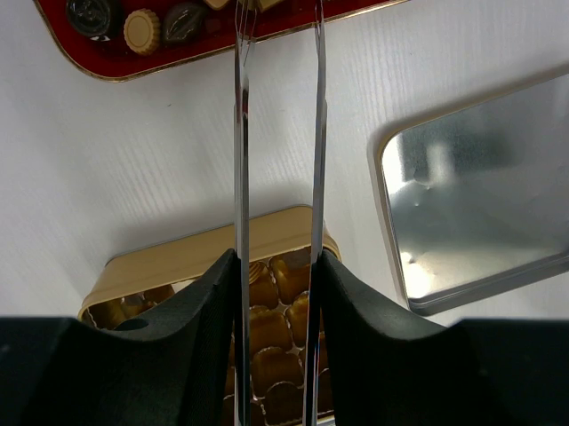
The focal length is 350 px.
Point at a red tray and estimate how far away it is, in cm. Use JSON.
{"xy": [109, 61], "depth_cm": 20.4}
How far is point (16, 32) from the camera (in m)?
0.202
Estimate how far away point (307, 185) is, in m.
0.267
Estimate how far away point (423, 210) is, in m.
0.288
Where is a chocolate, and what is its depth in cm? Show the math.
Pixel: (184, 18)
Edges: (163, 23), (201, 23)
Size in pixels = 201 - 163 = 38 px
True size ~ 2.2 cm
Depth = focal length * true size / size in pixels = 350 * 2.2 / 38 = 20.3 cm
